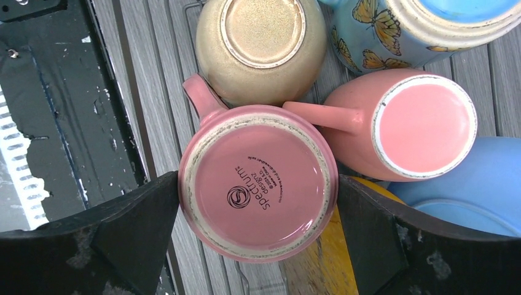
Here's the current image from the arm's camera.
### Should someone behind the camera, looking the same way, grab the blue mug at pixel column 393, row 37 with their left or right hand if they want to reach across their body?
left

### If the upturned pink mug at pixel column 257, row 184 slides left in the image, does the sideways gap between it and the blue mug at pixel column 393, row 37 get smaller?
no

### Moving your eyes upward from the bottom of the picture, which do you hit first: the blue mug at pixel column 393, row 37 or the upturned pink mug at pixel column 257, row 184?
the upturned pink mug

